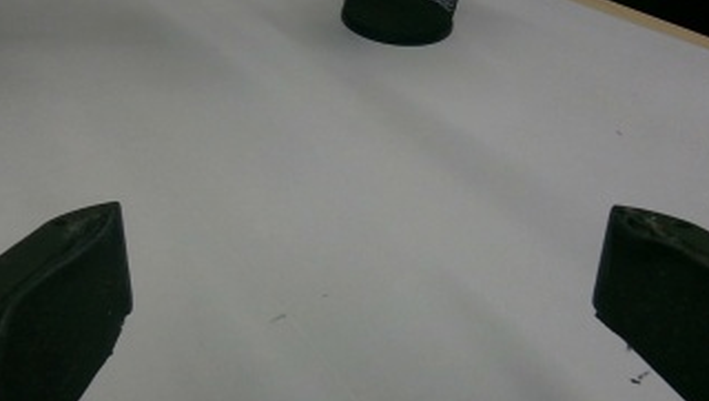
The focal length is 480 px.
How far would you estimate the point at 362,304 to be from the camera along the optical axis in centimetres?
17.8

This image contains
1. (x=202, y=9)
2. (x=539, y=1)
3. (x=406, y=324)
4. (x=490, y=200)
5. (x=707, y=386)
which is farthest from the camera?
(x=539, y=1)

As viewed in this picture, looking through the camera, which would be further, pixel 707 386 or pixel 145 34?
pixel 145 34

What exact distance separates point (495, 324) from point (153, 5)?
12.56 inches

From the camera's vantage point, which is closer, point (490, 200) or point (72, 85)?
point (490, 200)

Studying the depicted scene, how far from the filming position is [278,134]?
0.809 ft

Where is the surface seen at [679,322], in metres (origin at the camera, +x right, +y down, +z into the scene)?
(0.049, 0.018, 0.076)

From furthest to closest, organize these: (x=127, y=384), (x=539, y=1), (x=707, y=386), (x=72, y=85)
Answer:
1. (x=539, y=1)
2. (x=72, y=85)
3. (x=127, y=384)
4. (x=707, y=386)

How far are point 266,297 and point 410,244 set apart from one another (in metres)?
0.064

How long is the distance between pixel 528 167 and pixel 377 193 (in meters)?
0.082

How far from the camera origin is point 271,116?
257 mm

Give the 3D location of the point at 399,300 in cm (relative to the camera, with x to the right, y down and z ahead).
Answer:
(1.6, 3.7, 18.1)

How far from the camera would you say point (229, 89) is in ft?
0.891

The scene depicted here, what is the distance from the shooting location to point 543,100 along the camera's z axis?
0.975ft

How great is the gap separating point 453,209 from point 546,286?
0.050 m

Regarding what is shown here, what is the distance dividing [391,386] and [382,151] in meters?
0.122

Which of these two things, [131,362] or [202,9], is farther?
[202,9]

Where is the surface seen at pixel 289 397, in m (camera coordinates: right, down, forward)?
(-0.021, 0.061, 0.150)

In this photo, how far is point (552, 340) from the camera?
0.177 meters

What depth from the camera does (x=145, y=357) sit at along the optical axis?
15.3 centimetres

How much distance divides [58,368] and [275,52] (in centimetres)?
27.3

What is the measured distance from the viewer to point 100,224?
0.246 feet

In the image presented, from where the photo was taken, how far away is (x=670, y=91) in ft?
1.046
